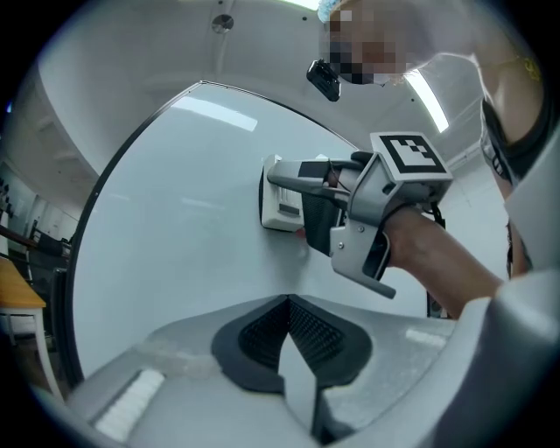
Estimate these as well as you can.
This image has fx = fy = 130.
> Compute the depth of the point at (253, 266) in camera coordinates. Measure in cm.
The camera is 17.0 cm from the point at (253, 266).
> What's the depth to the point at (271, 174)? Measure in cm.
The depth is 15.4 cm.
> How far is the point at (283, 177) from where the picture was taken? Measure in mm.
Somewhere near 146 mm.
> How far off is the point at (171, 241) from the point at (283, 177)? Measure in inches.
The distance is about 6.2 in.
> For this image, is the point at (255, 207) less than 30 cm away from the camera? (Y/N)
Y
